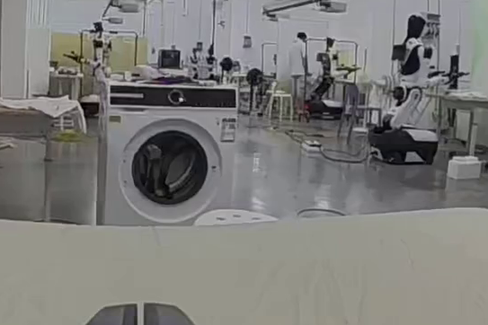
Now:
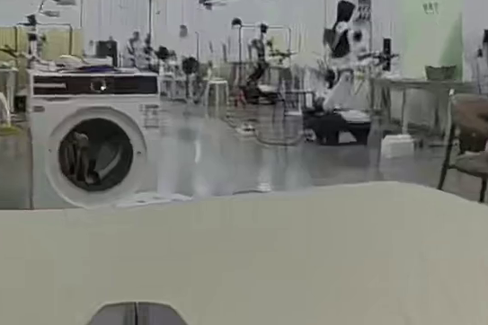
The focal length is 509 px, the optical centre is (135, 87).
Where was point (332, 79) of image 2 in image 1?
[400, 96]
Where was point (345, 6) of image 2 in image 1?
[415, 22]
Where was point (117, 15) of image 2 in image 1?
[180, 24]
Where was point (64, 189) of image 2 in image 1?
[135, 201]
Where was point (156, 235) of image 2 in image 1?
[250, 258]
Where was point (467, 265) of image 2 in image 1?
out of view
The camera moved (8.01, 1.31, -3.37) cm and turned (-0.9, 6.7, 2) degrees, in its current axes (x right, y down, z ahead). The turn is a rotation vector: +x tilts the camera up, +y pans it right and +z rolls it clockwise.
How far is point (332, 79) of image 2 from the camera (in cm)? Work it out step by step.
In image 1: (400, 96)
Lens distortion: too large to triangulate
Depth by eye ≈ 535.3 cm
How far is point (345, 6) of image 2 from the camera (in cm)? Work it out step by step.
In image 1: (415, 22)
Lens distortion: too large to triangulate
Depth by eye ≈ 523.2 cm
